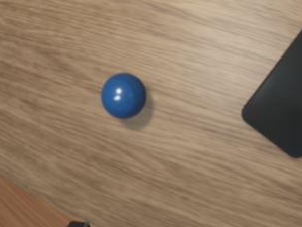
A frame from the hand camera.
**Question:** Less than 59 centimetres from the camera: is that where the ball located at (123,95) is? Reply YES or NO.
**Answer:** YES

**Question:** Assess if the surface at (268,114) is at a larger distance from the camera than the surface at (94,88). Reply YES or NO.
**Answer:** NO

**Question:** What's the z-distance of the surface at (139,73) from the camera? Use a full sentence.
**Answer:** Along the camera's viewing axis, the surface at (139,73) is 29.9 centimetres out.

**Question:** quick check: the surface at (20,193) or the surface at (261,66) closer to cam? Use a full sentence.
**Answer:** Between the surface at (20,193) and the surface at (261,66), the one closer to the camera is the surface at (261,66).

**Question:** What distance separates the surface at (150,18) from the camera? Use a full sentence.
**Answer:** The picture puts the surface at (150,18) at a depth of 28.5 centimetres.

